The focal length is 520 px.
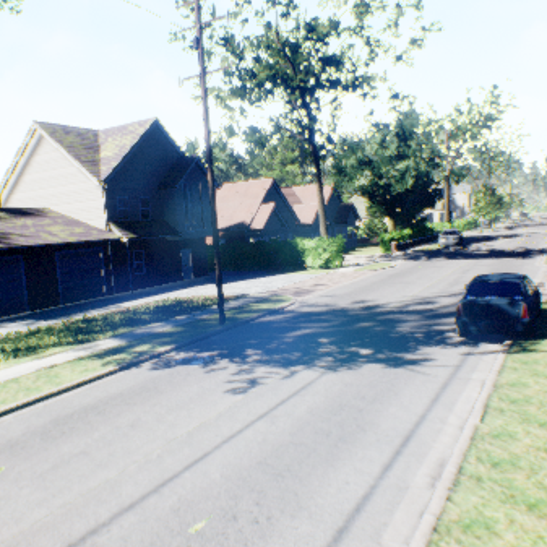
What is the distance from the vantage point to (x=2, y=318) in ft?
80.2

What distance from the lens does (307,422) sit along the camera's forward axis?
9.49m

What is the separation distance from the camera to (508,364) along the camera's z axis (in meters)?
12.0

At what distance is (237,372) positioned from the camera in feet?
42.5

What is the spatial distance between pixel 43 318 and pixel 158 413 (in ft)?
51.7

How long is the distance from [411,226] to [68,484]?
202 ft

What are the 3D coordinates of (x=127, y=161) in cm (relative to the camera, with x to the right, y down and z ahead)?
(-946, -721, 3268)

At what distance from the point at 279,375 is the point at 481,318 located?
5753 millimetres

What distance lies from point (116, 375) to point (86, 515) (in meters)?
6.88

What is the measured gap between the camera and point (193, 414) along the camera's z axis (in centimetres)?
1018

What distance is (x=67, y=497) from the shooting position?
717 cm

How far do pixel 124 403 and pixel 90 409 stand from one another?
2.36 feet

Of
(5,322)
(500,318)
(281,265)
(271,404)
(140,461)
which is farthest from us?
(281,265)

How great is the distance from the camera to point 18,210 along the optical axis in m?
30.9

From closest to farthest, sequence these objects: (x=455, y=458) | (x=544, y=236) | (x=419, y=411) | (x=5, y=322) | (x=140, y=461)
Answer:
(x=455, y=458), (x=140, y=461), (x=419, y=411), (x=5, y=322), (x=544, y=236)

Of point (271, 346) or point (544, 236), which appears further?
point (544, 236)

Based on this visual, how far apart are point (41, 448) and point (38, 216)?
24.8m

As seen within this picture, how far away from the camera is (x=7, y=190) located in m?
35.2

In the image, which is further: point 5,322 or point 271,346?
point 5,322

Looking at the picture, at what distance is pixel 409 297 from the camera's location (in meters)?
22.8

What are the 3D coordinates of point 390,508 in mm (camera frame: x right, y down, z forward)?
(1432, 2932, 6628)

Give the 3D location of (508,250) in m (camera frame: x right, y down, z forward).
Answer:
(18.78, -1.86, 43.32)

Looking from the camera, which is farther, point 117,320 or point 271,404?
point 117,320
